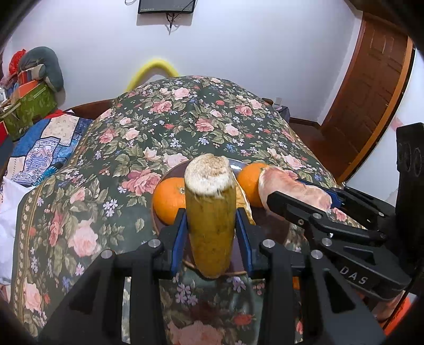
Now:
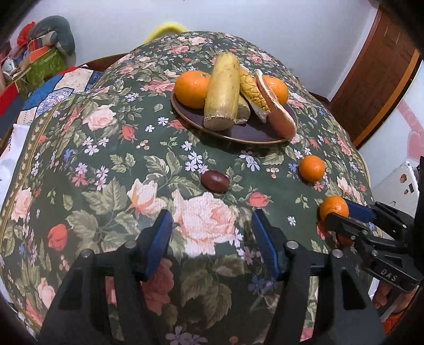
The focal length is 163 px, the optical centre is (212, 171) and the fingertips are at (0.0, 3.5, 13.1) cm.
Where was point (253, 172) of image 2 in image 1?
[239, 293]
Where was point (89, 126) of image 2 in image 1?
[75, 251]
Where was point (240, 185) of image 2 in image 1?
[226, 308]
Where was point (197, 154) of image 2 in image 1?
[184, 285]
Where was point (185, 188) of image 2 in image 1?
[178, 320]
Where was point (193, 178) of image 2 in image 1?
[184, 310]
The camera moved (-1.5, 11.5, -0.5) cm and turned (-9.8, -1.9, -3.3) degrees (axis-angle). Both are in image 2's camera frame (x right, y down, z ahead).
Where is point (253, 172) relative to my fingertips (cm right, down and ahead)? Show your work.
Match in image 1: (239, 293)
Lens distortion: too large to triangulate
Estimated depth ≈ 17.3 cm
Right of the camera = (x - centre x) × depth / focal length = (253 - 212) × 17.3 / 163 = 4.4 cm
Down from the camera = (y - centre y) × depth / focal length = (172 - 171) × 17.3 / 163 = 0.1 cm
From the fingertips = (right, down, depth) - fingertips = (4.4, 0.1, 17.3) - (0.0, 3.5, 13.1) = (4.4, -3.4, 4.2) cm
Between the fingers? no
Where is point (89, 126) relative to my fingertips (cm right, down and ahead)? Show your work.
Match in image 1: (75, 251)
Lens distortion: too large to triangulate
Estimated depth ≈ 14.8 cm
Right of the camera ≈ -14.7 cm
Down from the camera ≈ -5.4 cm
From the fingertips = (right, down, depth) - fingertips = (-14.7, -5.4, 14.8) - (0.0, 3.5, 13.1) = (-14.7, -8.9, 1.7) cm
Between the fingers? no
